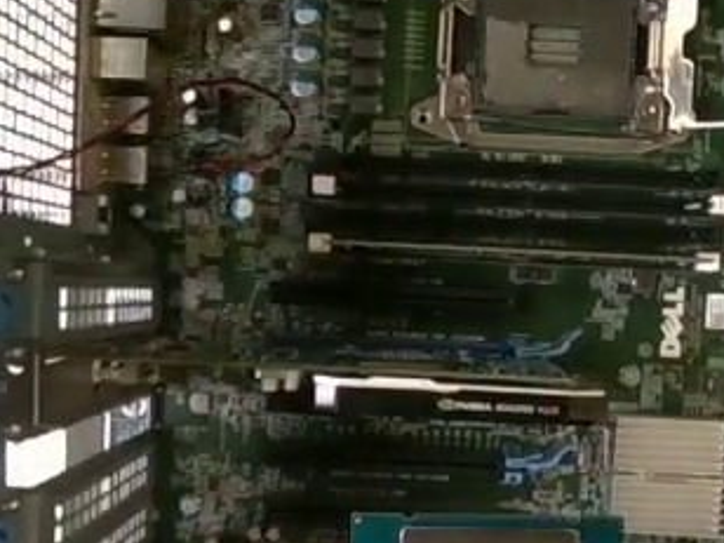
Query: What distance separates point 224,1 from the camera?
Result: The range from the camera to point 224,1 is 0.359 metres.
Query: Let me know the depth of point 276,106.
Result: The z-distance from the camera to point 276,106 is 0.356 metres.
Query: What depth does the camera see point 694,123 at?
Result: The z-distance from the camera to point 694,123 is 0.331 metres.
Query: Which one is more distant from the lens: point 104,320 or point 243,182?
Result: Of the two, point 104,320 and point 243,182, the farther is point 243,182.
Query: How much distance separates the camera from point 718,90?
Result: In this image, the depth of point 718,90 is roughly 0.346 metres.
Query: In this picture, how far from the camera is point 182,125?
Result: Point 182,125 has a depth from the camera of 0.356 metres.
